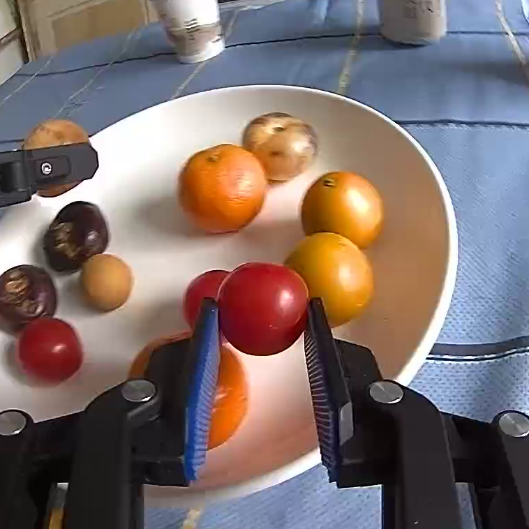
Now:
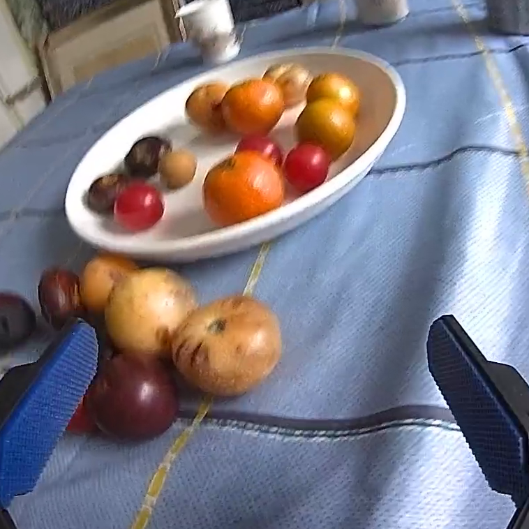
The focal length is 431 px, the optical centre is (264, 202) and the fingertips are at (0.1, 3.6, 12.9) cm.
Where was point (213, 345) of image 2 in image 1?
out of view
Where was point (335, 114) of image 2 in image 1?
[346, 264]
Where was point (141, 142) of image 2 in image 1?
[66, 216]
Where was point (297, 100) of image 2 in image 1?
[290, 175]
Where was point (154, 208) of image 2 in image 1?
[68, 357]
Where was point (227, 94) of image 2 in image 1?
[186, 172]
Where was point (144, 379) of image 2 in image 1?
out of view
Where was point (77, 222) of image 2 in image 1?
out of view
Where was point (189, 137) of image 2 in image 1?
[138, 203]
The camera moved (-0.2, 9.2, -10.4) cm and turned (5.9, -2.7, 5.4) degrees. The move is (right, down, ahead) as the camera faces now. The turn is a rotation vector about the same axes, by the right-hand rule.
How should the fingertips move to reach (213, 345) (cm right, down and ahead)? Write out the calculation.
Same point in image 1: out of view, so can't triangulate
Depth by eye ≈ 16.2 cm
Right of the camera ≈ -2.0 cm
Down from the camera ≈ 5.6 cm
From the fingertips = (right, down, depth) - fingertips = (-2.0, 5.6, 16.2) - (0.1, 3.6, 12.9) = (-2.1, 2.0, 3.3) cm
Between the fingers? no
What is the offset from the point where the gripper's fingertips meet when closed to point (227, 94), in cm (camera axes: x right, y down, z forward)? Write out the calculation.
Same point in image 1: (186, 172)
Lens distortion: small
Corrected for the turn = (186, 172) rotated by (-5.9, 2.7, -5.4) degrees = (207, 223)
Shift in y = 223 - 94 = 129 px
Pixels from centre = 223 - 202 = 21 px
Depth = (focal length · move down - pixels from centre · move ahead) / shift = (431 · 9.2 - 21 · (-10.4)) / 129 = (3965.2 - (-218.4)) / 129 = 4183.6 / 129 = 32.4 cm
Right of the camera ≈ -2.8 cm
Down from the camera ≈ -8.3 cm
From the fingertips = (right, down, depth) - fingertips = (-2.8, -8.3, 32.4) - (0.1, 3.6, 12.9) = (-2.9, -11.9, 19.5) cm
Between the fingers? no
